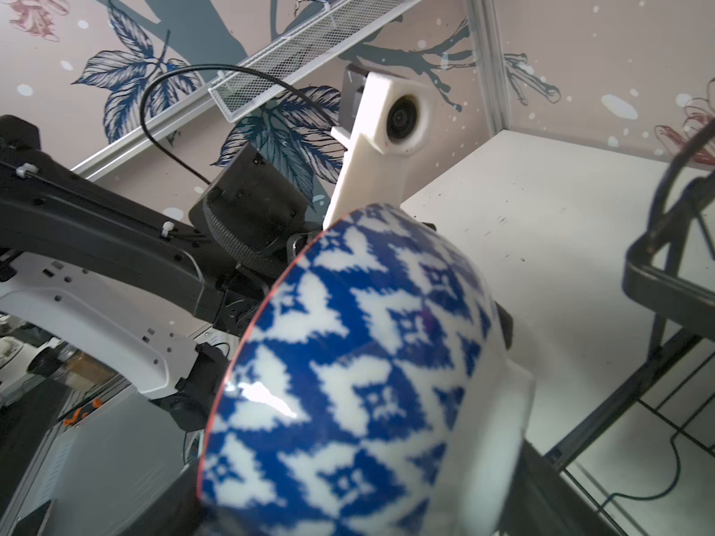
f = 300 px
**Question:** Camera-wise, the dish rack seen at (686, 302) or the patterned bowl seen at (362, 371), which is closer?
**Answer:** patterned bowl

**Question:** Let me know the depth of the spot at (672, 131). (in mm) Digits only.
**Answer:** 446

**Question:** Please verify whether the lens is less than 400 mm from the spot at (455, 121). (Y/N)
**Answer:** N.

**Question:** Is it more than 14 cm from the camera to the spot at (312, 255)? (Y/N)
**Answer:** N.

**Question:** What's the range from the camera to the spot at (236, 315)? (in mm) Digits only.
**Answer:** 267

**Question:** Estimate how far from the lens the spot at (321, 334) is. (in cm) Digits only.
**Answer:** 6.2

